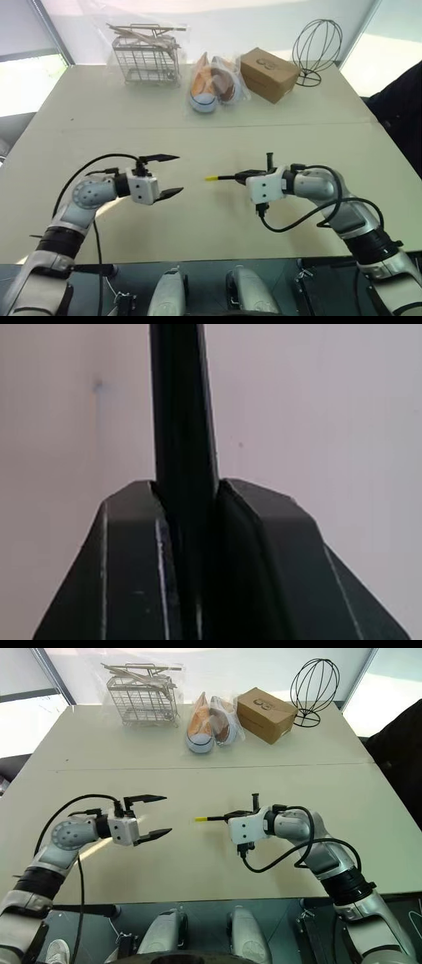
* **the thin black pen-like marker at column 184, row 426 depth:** 9.8 cm
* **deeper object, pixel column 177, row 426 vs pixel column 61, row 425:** pixel column 61, row 425
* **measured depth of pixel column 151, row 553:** 7.2 cm
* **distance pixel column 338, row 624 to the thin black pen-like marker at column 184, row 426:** 4.2 cm
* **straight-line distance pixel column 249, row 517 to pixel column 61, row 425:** 8.5 cm
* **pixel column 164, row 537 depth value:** 7.6 cm
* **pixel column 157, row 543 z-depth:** 7.4 cm
